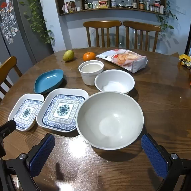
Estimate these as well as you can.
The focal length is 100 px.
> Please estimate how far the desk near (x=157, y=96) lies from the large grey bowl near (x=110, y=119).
18.3 cm
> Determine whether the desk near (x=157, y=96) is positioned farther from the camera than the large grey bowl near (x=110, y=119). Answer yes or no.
yes
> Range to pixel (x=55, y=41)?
128.0 cm
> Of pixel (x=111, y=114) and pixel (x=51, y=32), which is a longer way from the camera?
pixel (x=51, y=32)
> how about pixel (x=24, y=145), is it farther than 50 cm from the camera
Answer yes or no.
no
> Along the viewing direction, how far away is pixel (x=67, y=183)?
15.7 cm
